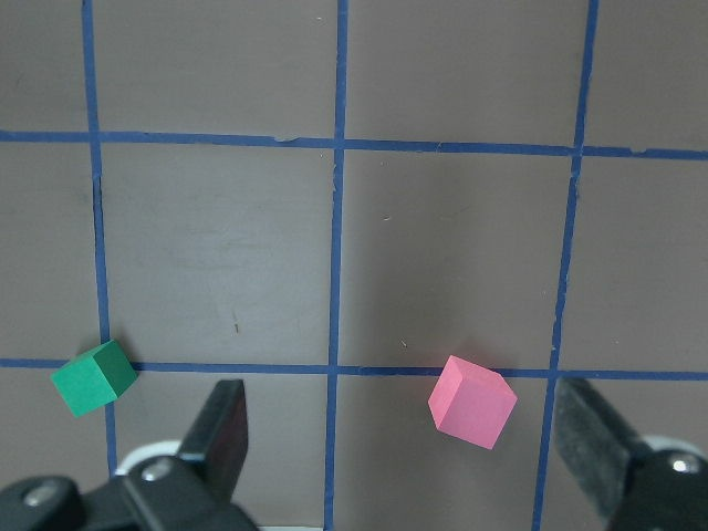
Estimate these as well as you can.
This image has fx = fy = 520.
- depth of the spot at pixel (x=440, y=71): 50.0 centimetres
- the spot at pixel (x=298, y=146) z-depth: 50.9 centimetres
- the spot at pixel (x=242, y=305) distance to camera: 53.7 centimetres
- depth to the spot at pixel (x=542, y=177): 52.1 centimetres
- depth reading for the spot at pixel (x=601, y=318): 55.0 centimetres
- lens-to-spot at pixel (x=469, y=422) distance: 49.1 centimetres
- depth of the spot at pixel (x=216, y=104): 50.0 centimetres
